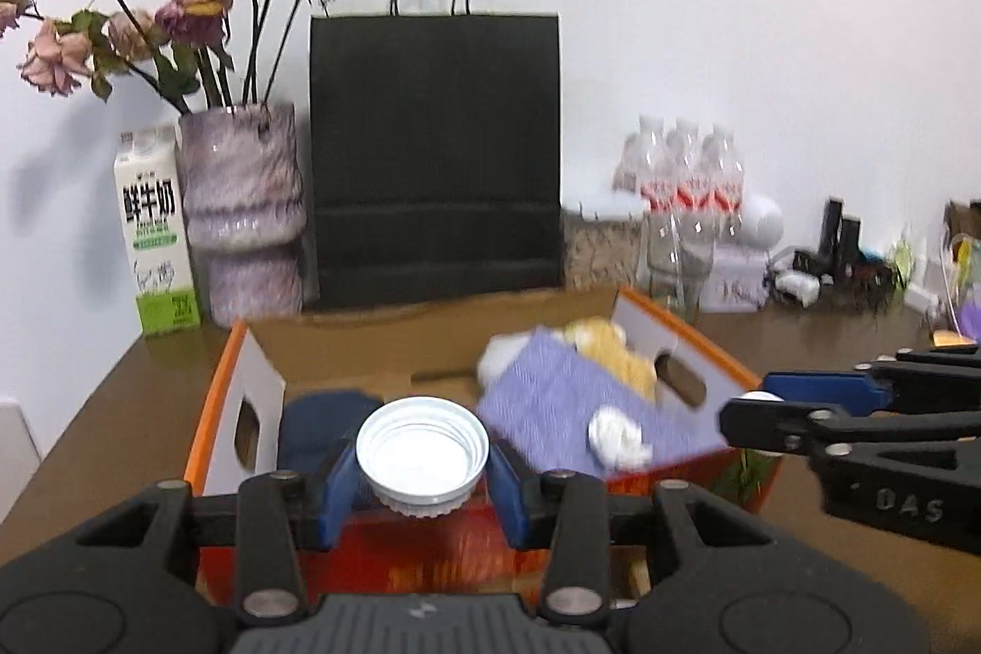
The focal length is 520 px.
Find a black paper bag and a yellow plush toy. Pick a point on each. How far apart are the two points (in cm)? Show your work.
Black paper bag: at (436, 157), depth ≈ 50.2 cm
Yellow plush toy: at (609, 346), depth ≈ 36.8 cm
Difference in the image plane ≈ 22.2 cm
Depth difference = 50.2 - 36.8 = 13.4 cm
Total distance = √(difference in the image plane² + depth difference²) = √(22.2² + 13.4²) = 25.9 cm
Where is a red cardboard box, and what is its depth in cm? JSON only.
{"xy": [220, 387], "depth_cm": 29.5}
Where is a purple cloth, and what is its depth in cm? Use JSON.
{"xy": [568, 402], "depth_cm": 30.9}
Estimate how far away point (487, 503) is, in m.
0.205
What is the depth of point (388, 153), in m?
0.496
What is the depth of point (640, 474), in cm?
21.7
